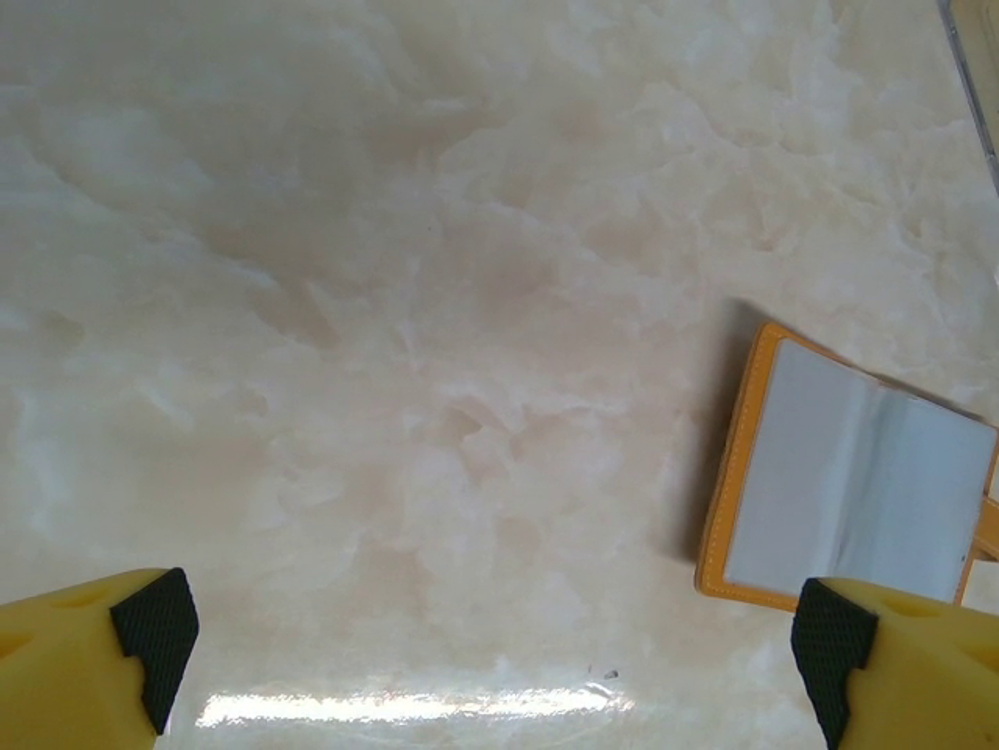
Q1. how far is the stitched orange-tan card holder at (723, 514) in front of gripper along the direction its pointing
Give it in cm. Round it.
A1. About 11 centimeters, forward only.

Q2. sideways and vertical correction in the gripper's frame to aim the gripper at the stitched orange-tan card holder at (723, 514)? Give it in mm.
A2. You'd move 84 millimeters right and 70 millimeters down.

